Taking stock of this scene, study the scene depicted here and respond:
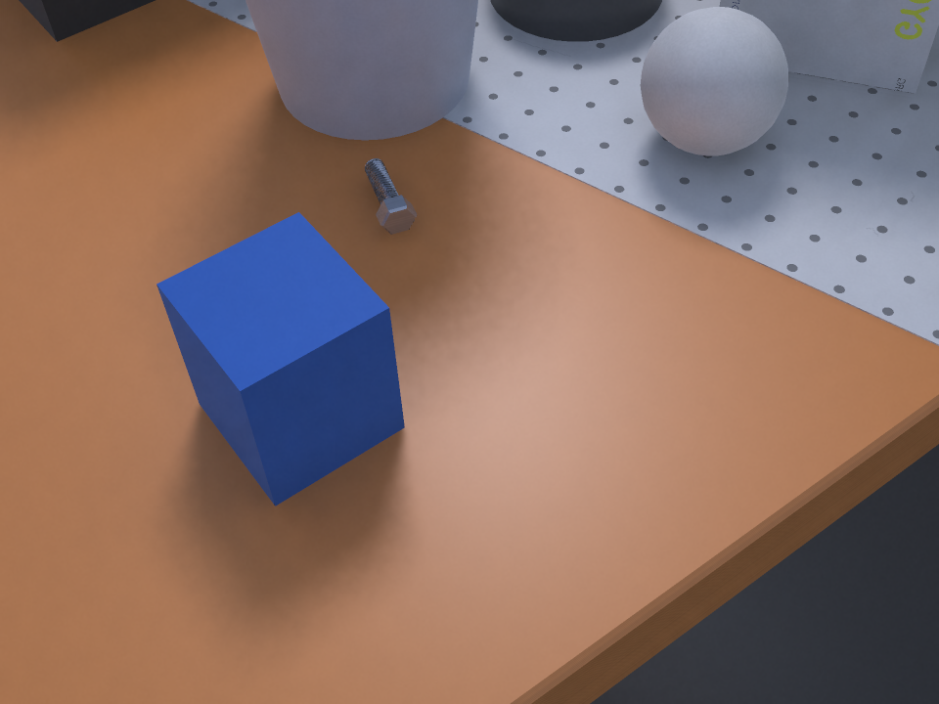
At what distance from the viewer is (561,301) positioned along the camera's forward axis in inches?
12.07

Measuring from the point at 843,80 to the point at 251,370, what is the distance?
0.221m

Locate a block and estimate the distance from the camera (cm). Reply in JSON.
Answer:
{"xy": [287, 354], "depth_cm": 24.0}

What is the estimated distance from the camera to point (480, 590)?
10.00 inches

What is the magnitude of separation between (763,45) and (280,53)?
136 millimetres

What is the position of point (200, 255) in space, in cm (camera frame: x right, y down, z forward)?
(-7.5, -2.7, 32.2)

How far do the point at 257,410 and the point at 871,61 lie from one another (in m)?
0.224

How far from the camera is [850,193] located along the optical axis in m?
0.329

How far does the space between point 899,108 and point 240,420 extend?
0.226 m

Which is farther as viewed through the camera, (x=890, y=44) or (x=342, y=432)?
(x=890, y=44)

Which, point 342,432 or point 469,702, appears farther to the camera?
point 342,432

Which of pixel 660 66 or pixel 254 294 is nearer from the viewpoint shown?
pixel 254 294

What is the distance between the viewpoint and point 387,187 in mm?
326

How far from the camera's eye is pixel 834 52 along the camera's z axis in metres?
0.353

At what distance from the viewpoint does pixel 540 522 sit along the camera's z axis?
10.40 inches

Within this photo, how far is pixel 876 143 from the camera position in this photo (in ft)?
1.121

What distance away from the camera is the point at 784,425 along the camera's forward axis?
0.916 feet

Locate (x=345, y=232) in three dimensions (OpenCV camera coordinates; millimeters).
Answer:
(-35, -34, 326)
